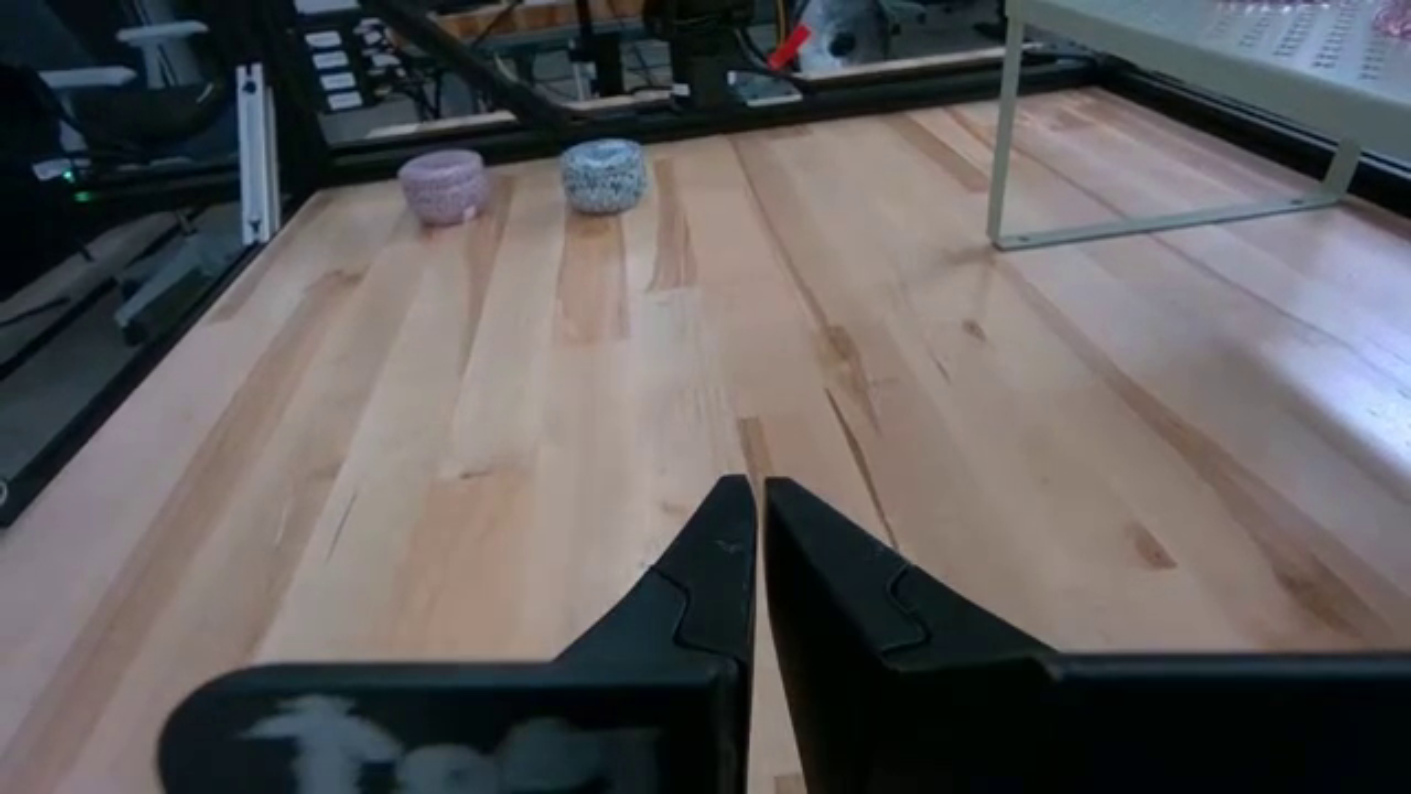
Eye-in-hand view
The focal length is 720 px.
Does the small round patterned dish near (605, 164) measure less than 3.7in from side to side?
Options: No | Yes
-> Yes
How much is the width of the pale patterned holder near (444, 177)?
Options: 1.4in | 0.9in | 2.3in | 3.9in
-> 2.3in
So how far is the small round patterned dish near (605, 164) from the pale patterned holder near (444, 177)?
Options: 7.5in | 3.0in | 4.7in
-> 4.7in
